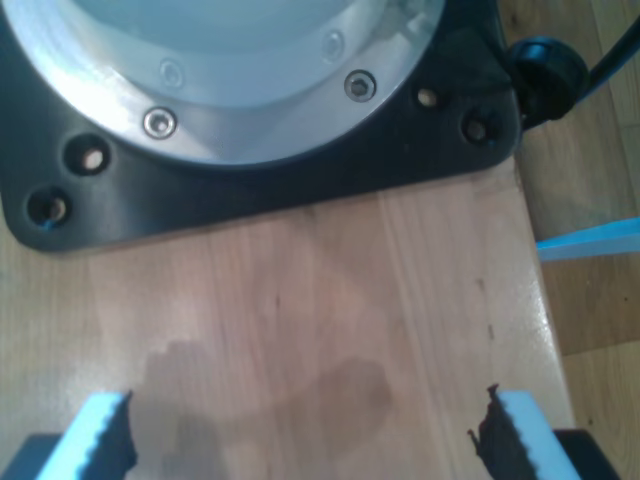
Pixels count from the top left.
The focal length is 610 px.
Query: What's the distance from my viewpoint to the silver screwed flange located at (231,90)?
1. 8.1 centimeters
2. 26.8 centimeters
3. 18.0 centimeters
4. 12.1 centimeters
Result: 4.
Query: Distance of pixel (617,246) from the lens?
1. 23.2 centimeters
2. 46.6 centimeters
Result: 2.
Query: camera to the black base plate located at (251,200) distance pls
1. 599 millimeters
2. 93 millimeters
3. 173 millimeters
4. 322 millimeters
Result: 3.
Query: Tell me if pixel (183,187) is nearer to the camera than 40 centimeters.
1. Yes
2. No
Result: 1.
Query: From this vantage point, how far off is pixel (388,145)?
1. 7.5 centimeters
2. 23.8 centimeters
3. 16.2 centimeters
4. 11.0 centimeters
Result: 3.
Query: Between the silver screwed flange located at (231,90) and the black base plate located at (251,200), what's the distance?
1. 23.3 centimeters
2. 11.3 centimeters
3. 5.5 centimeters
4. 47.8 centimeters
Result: 3.
